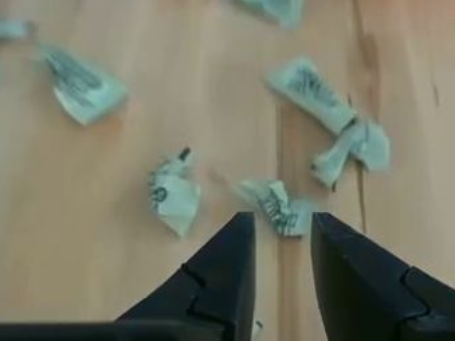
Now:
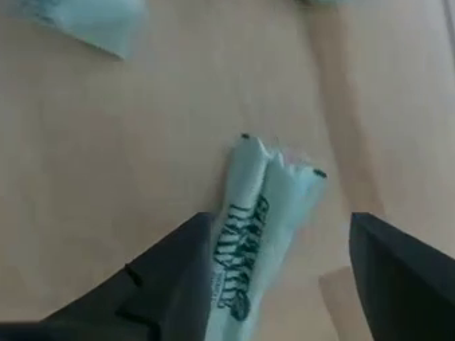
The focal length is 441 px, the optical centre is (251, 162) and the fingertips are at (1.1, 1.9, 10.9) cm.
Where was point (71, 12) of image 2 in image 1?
[165, 207]
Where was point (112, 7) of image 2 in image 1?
[182, 210]
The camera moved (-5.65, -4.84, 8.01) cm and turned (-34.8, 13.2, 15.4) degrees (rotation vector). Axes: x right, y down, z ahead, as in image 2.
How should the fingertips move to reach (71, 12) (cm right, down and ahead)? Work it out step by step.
In image 1: (165, 207)
Lens distortion: small
With the camera's turn undone = (165, 207) rotated by (34.8, -13.2, -15.4) degrees = (10, -43)
Shift in x = 10 − 71 = -61 px
Pixels from centre = 10 − 251 = -241 px
Depth = (focal length × move right − pixels from centre × move ahead) ÷ shift = (441 × (-5.65) − (-241) × 8.01) ÷ (-61) = (-2491.65 − (-1930.41)) ÷ (-61) = -561.24 ÷ (-61) = 9.2 cm
Right of the camera = (x − centre x) × depth ÷ focal length = (71 − 251) × 9.2 ÷ 441 = -3.8 cm
Down from the camera = (y − centre y) × depth ÷ focal length = (12 − 162) × 9.2 ÷ 441 = -3.1 cm
From the fingertips = (right, down, depth) − fingertips = (-3.8, -3.1, 9.2) − (1.1, 1.9, 10.9) = (-4.9, -5.0, -1.7) cm
Is that point where the fingertips would close? no
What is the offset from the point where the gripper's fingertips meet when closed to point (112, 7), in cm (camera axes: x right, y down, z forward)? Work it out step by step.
In image 1: (182, 210)
Lens distortion: small
With the camera's turn undone = (182, 210) rotated by (34.8, -13.2, -15.4) degrees = (32, -45)
Shift in x = 32 − 112 = -80 px
Pixels from centre = 32 − 251 = -219 px
Depth = (focal length × move right − pixels from centre × move ahead) ÷ shift = (441 × (-5.65) − (-219) × 8.01) ÷ (-80) = (-2491.65 − (-1754.19)) ÷ (-80) = -737.46 ÷ (-80) = 9.2 cm
Right of the camera = (x − centre x) × depth ÷ focal length = (112 − 251) × 9.2 ÷ 441 = -2.9 cm
Down from the camera = (y − centre y) × depth ÷ focal length = (7 − 162) × 9.2 ÷ 441 = -3.2 cm
From the fingertips = (right, down, depth) − fingertips = (-2.9, -3.2, 9.2) − (1.1, 1.9, 10.9) = (-4.0, -5.1, -1.7) cm
Is that point where the fingertips would close? no
